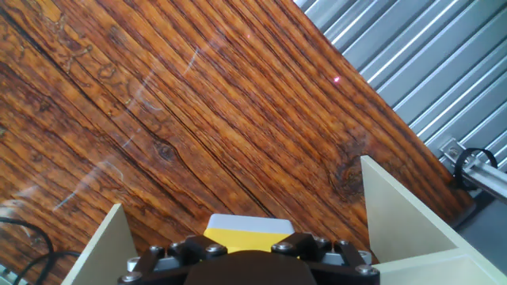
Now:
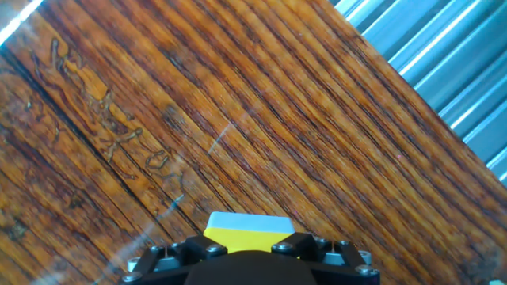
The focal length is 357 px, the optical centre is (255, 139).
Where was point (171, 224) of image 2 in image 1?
[123, 123]
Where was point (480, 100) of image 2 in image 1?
[353, 21]
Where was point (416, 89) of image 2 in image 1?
[306, 13]
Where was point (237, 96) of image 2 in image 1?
[167, 17]
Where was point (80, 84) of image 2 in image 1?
[37, 8]
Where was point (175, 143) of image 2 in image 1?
[120, 57]
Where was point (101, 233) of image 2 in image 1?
[67, 130]
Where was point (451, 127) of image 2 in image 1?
[332, 43]
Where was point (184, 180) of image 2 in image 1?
[130, 87]
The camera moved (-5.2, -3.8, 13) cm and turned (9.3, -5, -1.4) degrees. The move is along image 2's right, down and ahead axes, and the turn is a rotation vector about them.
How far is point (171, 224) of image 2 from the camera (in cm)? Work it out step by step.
In image 1: (123, 123)
Lens distortion: small
Without the rotation = (123, 123) rotated by (-9.3, 5, 1.4) degrees = (157, 178)
Disparity in y = 178 - 224 = -46 px
Pixels from centre = 178 - 139 = 39 px
Depth = (focal length · move down - pixels from centre · move ahead) / disparity = (357 · (-3.8) - 39 · 13) / (-46) = (-1356.6 - 507) / (-46) = -1863.6 / (-46) = 40.5 cm
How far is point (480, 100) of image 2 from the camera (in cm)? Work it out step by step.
In image 1: (353, 21)
Lens distortion: small
Without the rotation = (353, 21) rotated by (-9.3, 5, 1.4) degrees = (385, 83)
Disparity in x = 385 - 480 = -95 px
Pixels from centre = 385 - 255 = 130 px
Depth = (focal length · move right - pixels from centre · move ahead) / disparity = (357 · (-5.2) - 130 · 13) / (-95) = (-1856.4 - 1690) / (-95) = -3546.4 / (-95) = 37.3 cm
